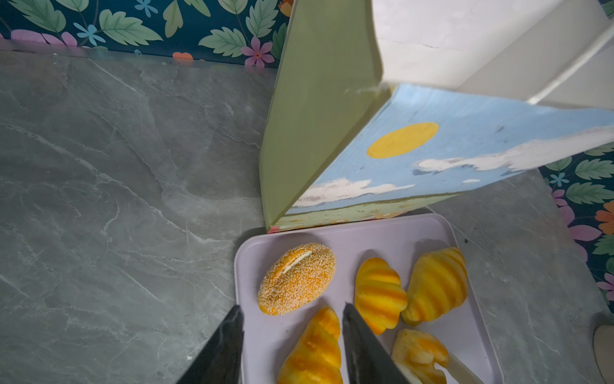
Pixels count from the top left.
Input: gripper has to go right for the croissant at (380, 296)?
Options: Yes | No
Output: Yes
Input: In this image, is the lilac tray at (397, 239) less than 60 centimetres from the tips of the fingers?
Options: Yes | No
Output: Yes
Input: Ignoring left-right and up-down, how far ahead of the fingers along the approach axis is the seeded bun at (297, 279)?
Options: 12.1 centimetres | 8.2 centimetres
Output: 12.1 centimetres
Input: 20 centimetres forward along the gripper axis — would that still leave it short of the croissant at (380, 296)?
Options: No | Yes
Output: No
